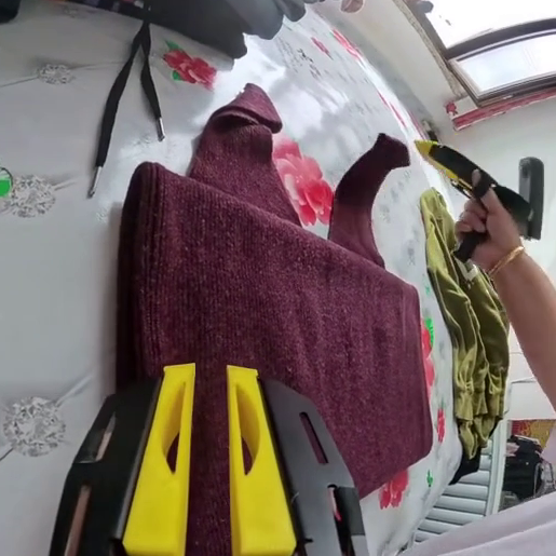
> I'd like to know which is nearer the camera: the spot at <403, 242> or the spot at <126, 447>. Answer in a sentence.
The spot at <126, 447> is closer to the camera.
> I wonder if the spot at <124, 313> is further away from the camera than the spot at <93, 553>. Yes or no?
yes
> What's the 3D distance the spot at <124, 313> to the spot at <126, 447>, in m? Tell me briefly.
Roughly 0.105 metres.
